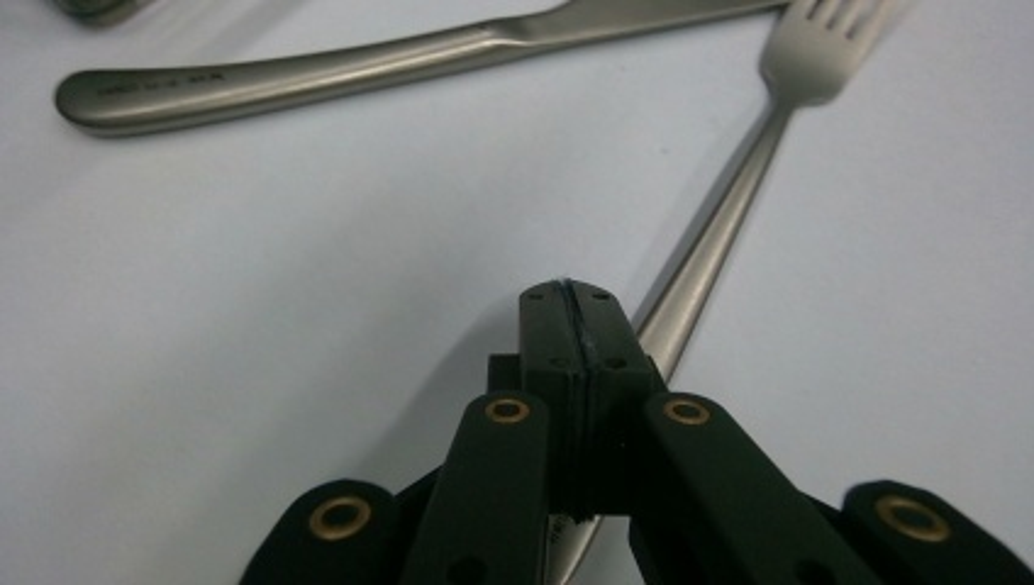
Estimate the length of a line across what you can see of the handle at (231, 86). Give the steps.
Physical span ≈ 12.0 cm
Endpoints: (60, 108), (534, 49)
Apparent span = √((534 - 60)² + (108 - 49)²) = 478 px
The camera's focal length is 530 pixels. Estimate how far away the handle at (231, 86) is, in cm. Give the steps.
Distance = focal length · physical span / apparent span = 530 · 12.0 / 478 = 13.3 cm
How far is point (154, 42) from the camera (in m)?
0.142
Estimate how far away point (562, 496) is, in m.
0.081
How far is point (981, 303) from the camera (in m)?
0.124
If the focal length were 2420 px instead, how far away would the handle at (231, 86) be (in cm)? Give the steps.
Distance = focal length · physical span / apparent span = 2420 · 12.0 / 478 = 60.8 cm
